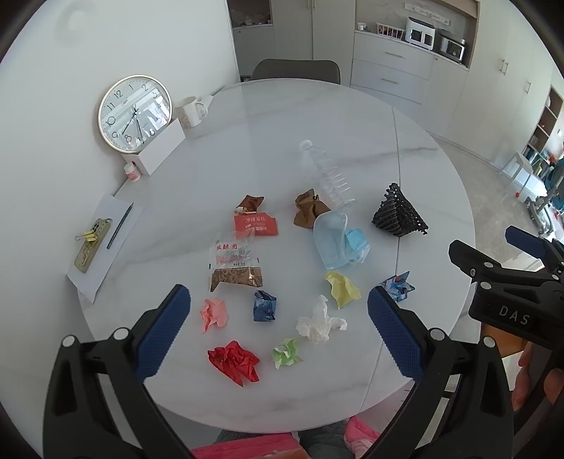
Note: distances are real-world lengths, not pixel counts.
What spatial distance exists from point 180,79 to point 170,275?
2.424ft

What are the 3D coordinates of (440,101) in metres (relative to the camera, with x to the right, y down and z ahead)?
(1.641, -1.292, 1.418)

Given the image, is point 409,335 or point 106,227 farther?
point 106,227

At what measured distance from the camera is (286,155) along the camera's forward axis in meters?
0.547

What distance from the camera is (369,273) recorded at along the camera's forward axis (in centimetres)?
36.6

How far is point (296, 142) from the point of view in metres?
0.577

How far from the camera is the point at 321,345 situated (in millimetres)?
309

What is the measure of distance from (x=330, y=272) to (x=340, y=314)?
7.5 cm

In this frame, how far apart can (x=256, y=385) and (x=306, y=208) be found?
334 millimetres

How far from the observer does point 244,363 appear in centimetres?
27.3

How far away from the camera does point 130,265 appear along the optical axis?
405mm

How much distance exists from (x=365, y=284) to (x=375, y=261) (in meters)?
0.052

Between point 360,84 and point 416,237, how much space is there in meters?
2.056

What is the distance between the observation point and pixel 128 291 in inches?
14.65

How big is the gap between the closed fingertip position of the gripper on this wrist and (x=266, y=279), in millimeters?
252

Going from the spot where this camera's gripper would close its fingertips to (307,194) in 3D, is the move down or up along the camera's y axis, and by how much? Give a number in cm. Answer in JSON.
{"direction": "up", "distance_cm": 10.7}

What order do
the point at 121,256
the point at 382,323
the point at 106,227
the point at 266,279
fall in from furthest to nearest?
1. the point at 106,227
2. the point at 121,256
3. the point at 266,279
4. the point at 382,323

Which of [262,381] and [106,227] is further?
[106,227]

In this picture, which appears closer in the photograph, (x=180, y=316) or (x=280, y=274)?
(x=180, y=316)

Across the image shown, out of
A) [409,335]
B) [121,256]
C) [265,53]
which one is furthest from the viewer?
[265,53]

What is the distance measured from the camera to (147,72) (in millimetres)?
480

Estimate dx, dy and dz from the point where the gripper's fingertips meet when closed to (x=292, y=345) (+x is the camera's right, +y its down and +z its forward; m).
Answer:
(0.022, 0.140, 0.163)

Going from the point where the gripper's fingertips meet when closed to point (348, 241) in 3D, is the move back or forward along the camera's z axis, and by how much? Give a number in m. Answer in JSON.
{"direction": "forward", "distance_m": 0.206}

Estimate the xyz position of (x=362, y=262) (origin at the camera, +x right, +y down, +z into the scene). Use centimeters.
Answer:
(15.8, 6.2, 37.8)

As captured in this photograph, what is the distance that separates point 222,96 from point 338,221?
826 mm

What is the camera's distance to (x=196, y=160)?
569 mm

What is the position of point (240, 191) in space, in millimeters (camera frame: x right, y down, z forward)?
(-86, -89, 491)
